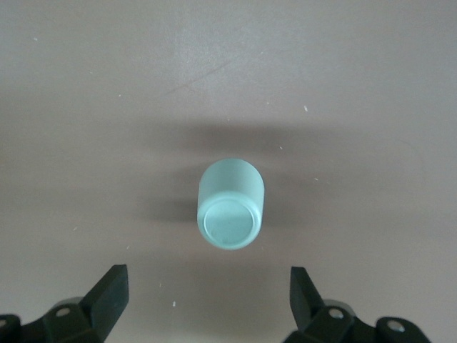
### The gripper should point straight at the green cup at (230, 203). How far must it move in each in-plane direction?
It needs 11 mm to the right and 26 mm up.

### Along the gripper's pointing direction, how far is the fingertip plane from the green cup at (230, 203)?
Approx. 69 mm.

